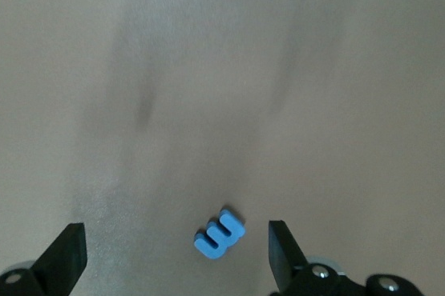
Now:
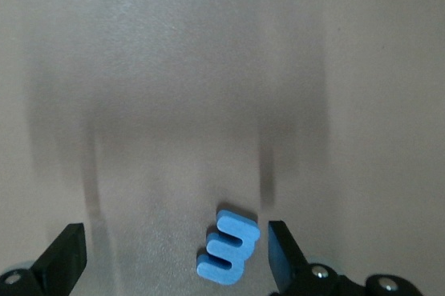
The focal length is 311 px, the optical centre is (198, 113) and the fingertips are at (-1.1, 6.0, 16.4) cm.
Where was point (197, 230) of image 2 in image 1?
[200, 215]
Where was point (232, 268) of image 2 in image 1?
[217, 248]
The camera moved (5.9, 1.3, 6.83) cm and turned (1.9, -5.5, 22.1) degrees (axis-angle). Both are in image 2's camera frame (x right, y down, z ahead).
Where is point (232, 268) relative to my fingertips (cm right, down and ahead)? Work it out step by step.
In image 1: (217, 248)
Lens distortion: small
Corrected for the turn = (217, 248) rotated by (-1.9, 5.5, -22.1) degrees = (300, 239)
Disparity in x = 300 - 232 = 68 px
Pixels from centre = 300 - 198 = 102 px
Depth = (focal length · move right - pixels from centre · move ahead) / disparity = (311 · 5.9 - 102 · 6.83) / 68 = (1834.9 - 696.66) / 68 = 1138.24 / 68 = 16.7 cm
Right of the camera = (x - centre x) · depth / focal length = (232 - 198) · 16.7 / 311 = 1.8 cm
Down from the camera = (y - centre y) · depth / focal length = (268 - 113) · 16.7 / 311 = 8.3 cm
From the fingertips = (right, down, depth) - fingertips = (1.8, 8.3, 16.7) - (-1.1, 6.0, 16.4) = (2.9, 2.3, 0.3) cm
Would the fingertips close on that exact spot? no
